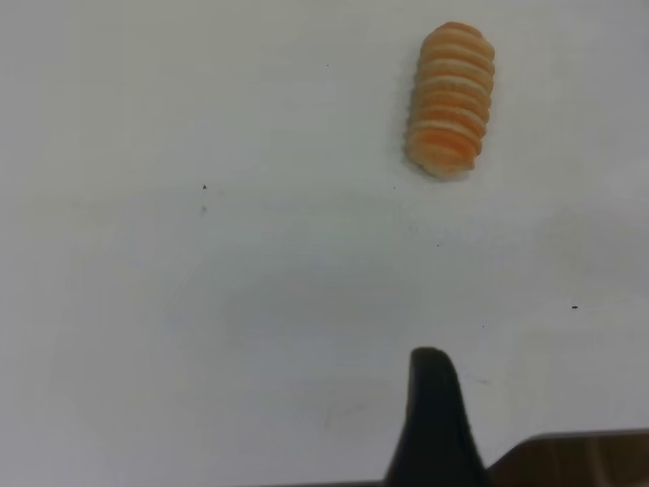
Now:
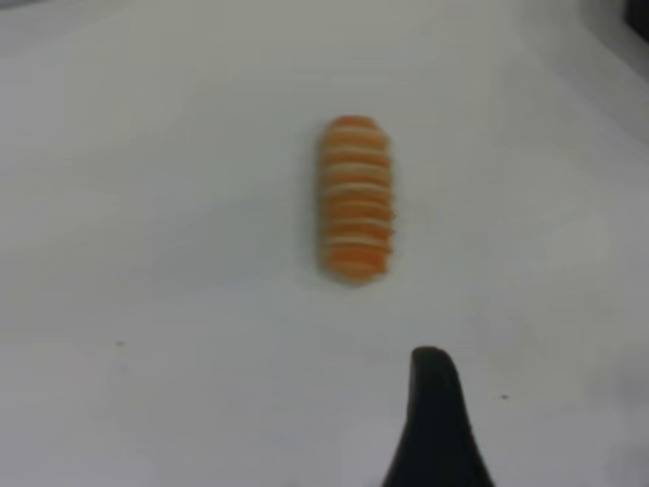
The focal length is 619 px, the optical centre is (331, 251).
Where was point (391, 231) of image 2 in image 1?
[484, 131]
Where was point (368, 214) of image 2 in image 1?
[463, 106]
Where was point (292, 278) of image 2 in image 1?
[376, 165]
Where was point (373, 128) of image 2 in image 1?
[479, 37]
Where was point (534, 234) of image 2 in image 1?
[632, 160]
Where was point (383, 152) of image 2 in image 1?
[487, 59]
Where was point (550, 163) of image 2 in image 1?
out of view
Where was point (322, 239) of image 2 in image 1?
[413, 127]
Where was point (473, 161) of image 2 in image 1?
[576, 87]
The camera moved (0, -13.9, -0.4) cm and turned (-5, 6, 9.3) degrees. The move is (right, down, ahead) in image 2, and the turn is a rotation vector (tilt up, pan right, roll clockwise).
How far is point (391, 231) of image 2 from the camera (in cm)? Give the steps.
Same point in image 1: (484, 131)
Lens distortion: small
Corrected for the turn = (484, 131) rotated by (5, -6, -9.3) degrees = (394, 59)
Parallax in y = 59 - 231 = -172 px
Pixels from centre = 59 - 251 = -192 px
Depth = (focal length · move down - pixels from centre · move ahead) / parallax = (619 · (-13.9) - (-192) · (-0.4)) / (-172) = (-8604.1 - 76.8) / (-172) = -8680.9 / (-172) = 50.5 cm
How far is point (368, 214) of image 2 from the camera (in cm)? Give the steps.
Same point in image 1: (463, 106)
Lens distortion: small
Corrected for the turn = (463, 106) rotated by (5, -6, -9.3) degrees = (370, 36)
Parallax in y = 36 - 214 = -178 px
Pixels from centre = 36 - 251 = -215 px
Depth = (focal length · move down - pixels from centre · move ahead) / parallax = (619 · (-13.9) - (-215) · (-0.4)) / (-178) = (-8604.1 - 86) / (-178) = -8690.1 / (-178) = 48.8 cm
